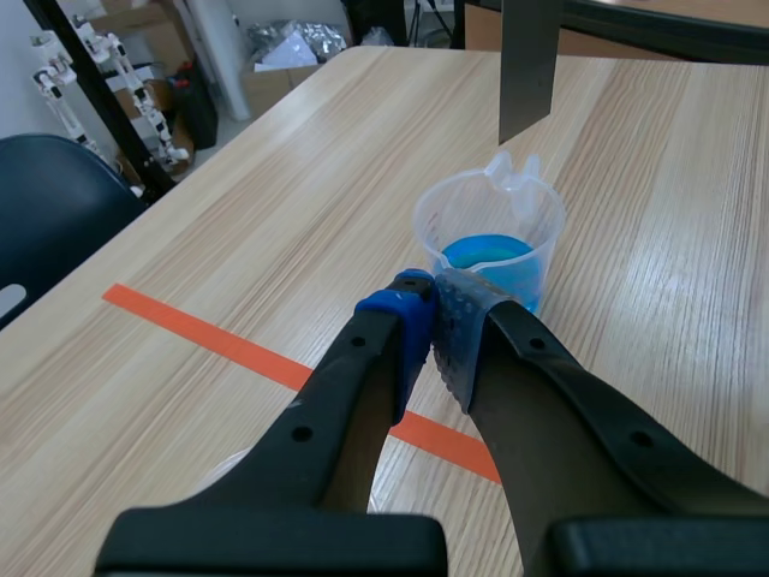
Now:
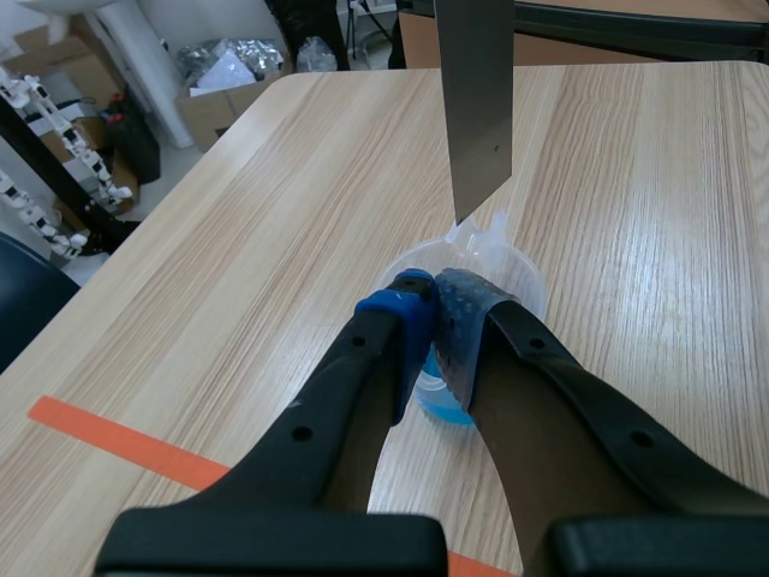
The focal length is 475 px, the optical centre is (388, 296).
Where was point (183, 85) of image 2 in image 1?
[248, 61]
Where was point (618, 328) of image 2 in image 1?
[627, 278]
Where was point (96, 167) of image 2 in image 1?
[159, 127]
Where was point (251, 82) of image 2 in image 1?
[313, 64]
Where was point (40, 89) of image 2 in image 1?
[120, 47]
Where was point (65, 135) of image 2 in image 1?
[136, 93]
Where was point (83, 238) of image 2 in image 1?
[139, 191]
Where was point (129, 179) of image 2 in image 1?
[186, 142]
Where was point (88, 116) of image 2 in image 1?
[157, 79]
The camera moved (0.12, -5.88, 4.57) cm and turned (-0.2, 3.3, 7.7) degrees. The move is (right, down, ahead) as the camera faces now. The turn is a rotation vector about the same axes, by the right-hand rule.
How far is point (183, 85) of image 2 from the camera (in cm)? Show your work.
Same point in image 1: (248, 61)
Lens distortion: small
With the camera's turn undone = (248, 61) rotated by (0.2, -3.3, -7.7) degrees = (186, 77)
Shift in y = 77 - 85 = -8 px, too small to triangulate
Depth ≈ 217.5 cm
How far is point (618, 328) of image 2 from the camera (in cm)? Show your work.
Same point in image 1: (627, 278)
Lens distortion: small
With the camera's turn undone = (627, 278) rotated by (0.2, -3.3, -7.7) degrees = (589, 248)
Shift in y = 248 - 328 = -80 px
Pixels from centre = 248 - 296 = -48 px
Depth = (focal length · move down - pixels from centre · move ahead) / shift = (475 · (-5.88) - (-48) · 4.57) / (-80) = (-2793 - (-219.36)) / (-80) = -2573.64 / (-80) = 32.2 cm
